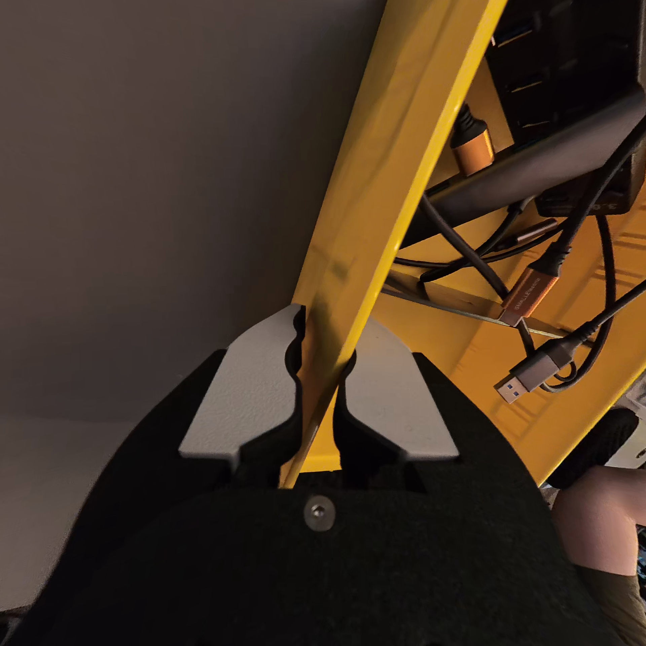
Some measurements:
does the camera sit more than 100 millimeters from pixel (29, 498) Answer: Yes.
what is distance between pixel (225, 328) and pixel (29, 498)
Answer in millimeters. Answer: 183
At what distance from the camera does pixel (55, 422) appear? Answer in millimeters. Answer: 171
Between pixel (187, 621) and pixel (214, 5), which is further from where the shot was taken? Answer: pixel (214, 5)
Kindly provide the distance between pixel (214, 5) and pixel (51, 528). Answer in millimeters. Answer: 342
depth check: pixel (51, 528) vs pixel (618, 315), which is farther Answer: pixel (51, 528)
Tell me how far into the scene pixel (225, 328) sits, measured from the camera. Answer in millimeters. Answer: 179
